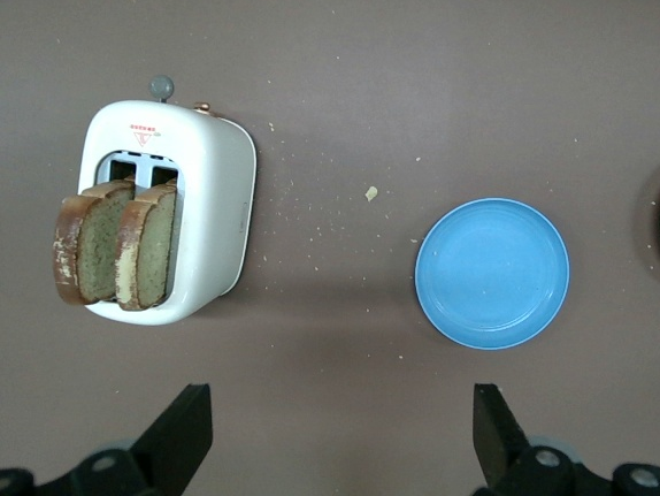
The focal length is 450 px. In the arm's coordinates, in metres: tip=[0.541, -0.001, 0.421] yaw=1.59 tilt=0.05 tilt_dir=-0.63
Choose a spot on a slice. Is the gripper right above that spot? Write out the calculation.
Slice: pixel (85, 237)
Where the gripper would land: (373, 231)
Error right in the image ~ -0.236 m
Error up in the image ~ 0.029 m
Image right, in the arm's axes = (cos(yaw), sin(yaw)) = (cos(1.59), sin(1.59)) = (-0.019, 1.000)
Image up, in the arm's axes = (-sin(yaw), cos(yaw)) = (-1.000, -0.019)
Move = error right * image right + error up * image up = -0.236 * (-0.019, 1.000) + 0.029 * (-1.000, -0.019) = (-0.025, -0.237) m
Target = tip + move = (0.541, -0.001) + (-0.025, -0.237) = (0.516, -0.238) m
Distance to move = sqrt((-0.025)**2 + (-0.237)**2) = 0.238 m
Lined up (within 0.02 m)? 0.238 >= 0.02, so no
